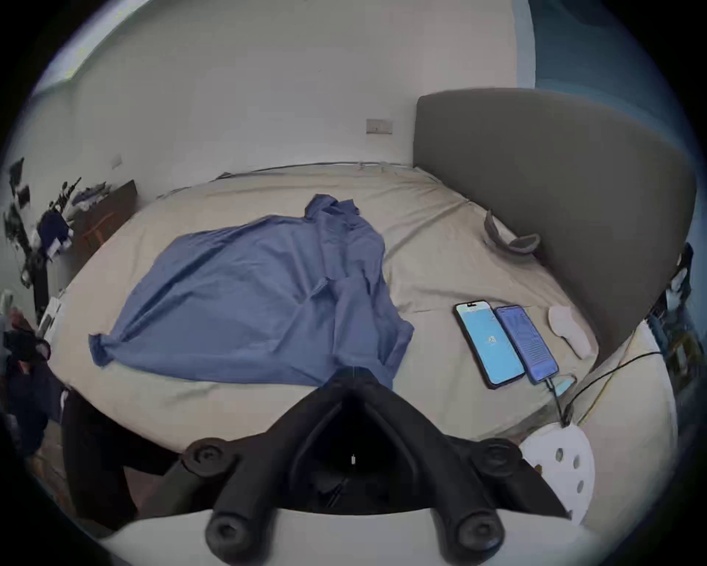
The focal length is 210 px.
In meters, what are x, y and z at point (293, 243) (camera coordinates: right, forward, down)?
(-0.143, 0.483, -0.095)

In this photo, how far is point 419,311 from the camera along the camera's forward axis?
342mm

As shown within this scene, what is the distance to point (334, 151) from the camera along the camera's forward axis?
4.037 feet

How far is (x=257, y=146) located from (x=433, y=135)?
1.112 meters

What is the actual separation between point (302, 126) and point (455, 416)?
1539 millimetres

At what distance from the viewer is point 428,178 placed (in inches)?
39.92

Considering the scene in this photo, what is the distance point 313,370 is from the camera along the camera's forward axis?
0.838 ft

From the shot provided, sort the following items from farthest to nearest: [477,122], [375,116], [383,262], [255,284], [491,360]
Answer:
[375,116]
[477,122]
[383,262]
[255,284]
[491,360]

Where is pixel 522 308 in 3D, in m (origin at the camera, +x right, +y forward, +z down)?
(0.341, 0.332, 0.050)

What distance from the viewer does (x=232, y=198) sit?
0.780 m

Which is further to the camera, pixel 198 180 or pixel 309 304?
pixel 198 180

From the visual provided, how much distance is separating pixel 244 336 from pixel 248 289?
0.366 ft

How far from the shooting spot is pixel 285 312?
32.7cm

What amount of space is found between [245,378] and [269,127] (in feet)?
4.769

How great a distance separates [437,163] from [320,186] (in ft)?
2.194

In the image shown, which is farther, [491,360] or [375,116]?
[375,116]

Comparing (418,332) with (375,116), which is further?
(375,116)

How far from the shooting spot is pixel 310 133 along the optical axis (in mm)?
1127

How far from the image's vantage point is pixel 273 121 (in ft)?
3.367

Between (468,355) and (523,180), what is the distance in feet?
1.933

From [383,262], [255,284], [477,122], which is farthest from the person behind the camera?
[477,122]

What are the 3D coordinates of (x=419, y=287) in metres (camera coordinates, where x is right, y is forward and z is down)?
(0.123, 0.380, 0.007)

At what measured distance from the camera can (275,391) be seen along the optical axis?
0.757ft
